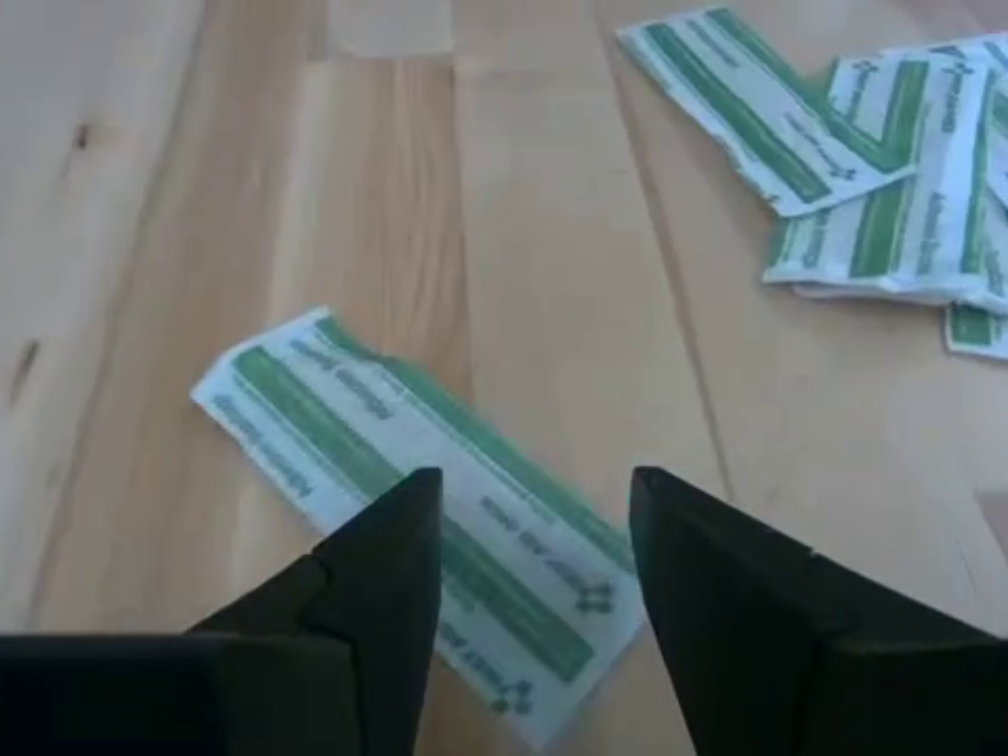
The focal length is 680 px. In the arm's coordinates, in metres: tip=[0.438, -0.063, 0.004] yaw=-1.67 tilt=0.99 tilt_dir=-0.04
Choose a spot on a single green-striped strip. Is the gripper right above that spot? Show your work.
Single green-striped strip: pixel (486, 500)
Going straight down, the gripper lands at: (543, 531)
Error right in the picture ~ -0.011 m
Error up in the picture ~ 0.006 m
Picture right, in the arm's axes = (cos(yaw), sin(yaw)) = (cos(-1.67), sin(-1.67)) = (-0.099, -0.995)
Picture up, in the arm's axes = (-sin(yaw), cos(yaw)) = (0.995, -0.099)
Move = error right * picture right + error up * picture up = -0.011 * (-0.099, -0.995) + 0.006 * (0.995, -0.099) = (0.007, 0.010) m
Target = tip + move = (0.438, -0.063) + (0.007, 0.010) = (0.445, -0.053) m
Distance to move = sqrt(0.007**2 + 0.010**2) = 0.012 m
Lined up (within 0.02 m)? 0.012 < 0.02, so yes
